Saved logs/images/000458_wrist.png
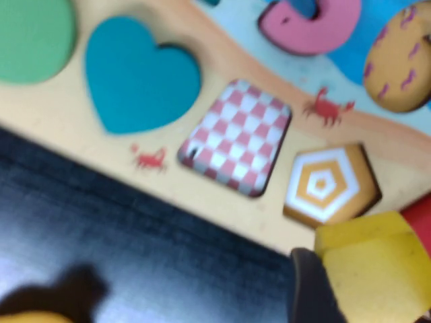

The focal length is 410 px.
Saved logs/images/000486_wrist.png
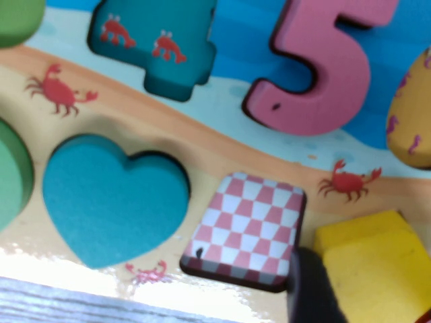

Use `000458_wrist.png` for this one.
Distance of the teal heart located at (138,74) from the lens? It's 0.115 m away.
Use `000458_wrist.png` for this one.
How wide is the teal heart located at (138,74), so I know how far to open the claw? 0.030 m
